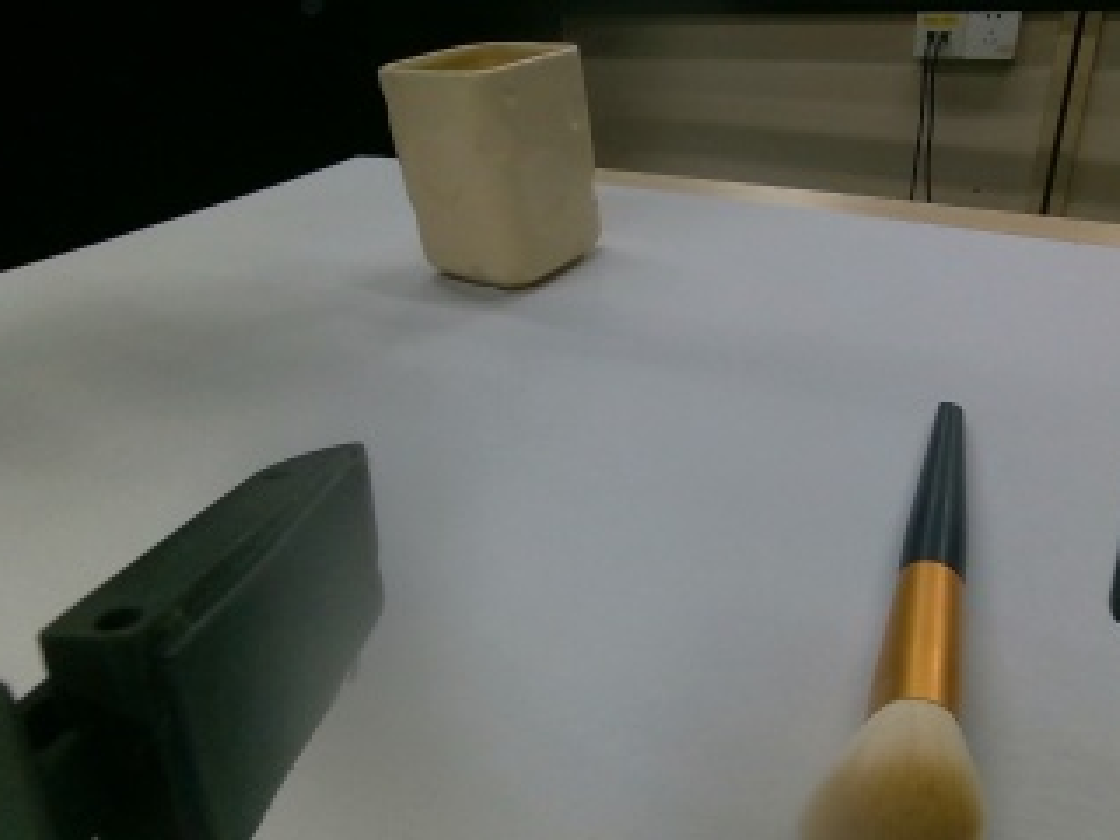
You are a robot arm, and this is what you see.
Q1. If a hand at the photo's centre retreats from the gold ferrule, does it go left or right?
A1. left

Q2. Which direction, as seen by the camera, would carry the gold ferrule toward the cup rather than away from it: right or left?
A2. left

Q3. If two balls were rolled at equal speed straight from the camera, one to the cup and one to the gold ferrule, which object would be hit later, the cup or the gold ferrule?
A3. the cup

Q4. Starting a slow upward pan at the bottom of the picture, which would a viewer see before the other: the cup or the gold ferrule?
A4. the gold ferrule

